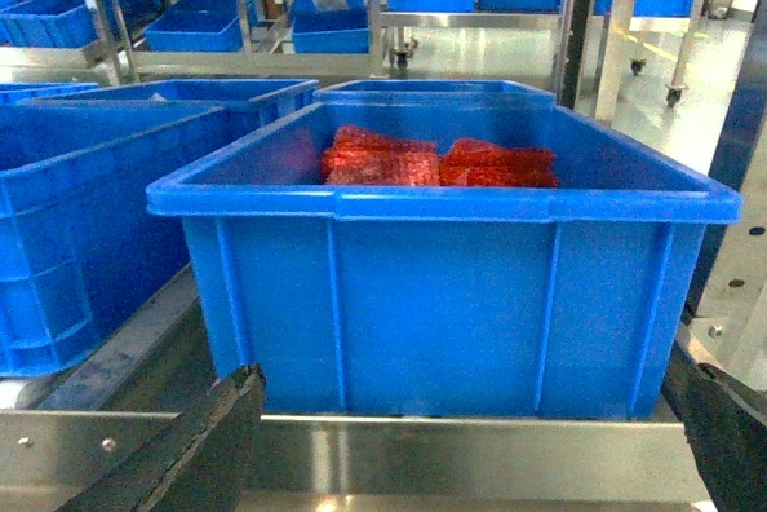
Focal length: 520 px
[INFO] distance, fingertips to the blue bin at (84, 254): 0.425 meters
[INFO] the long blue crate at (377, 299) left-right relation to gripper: left
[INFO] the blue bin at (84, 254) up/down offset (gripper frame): down 0.134 meters
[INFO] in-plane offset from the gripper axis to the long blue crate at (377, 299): left 0.040 meters / down 0.114 meters
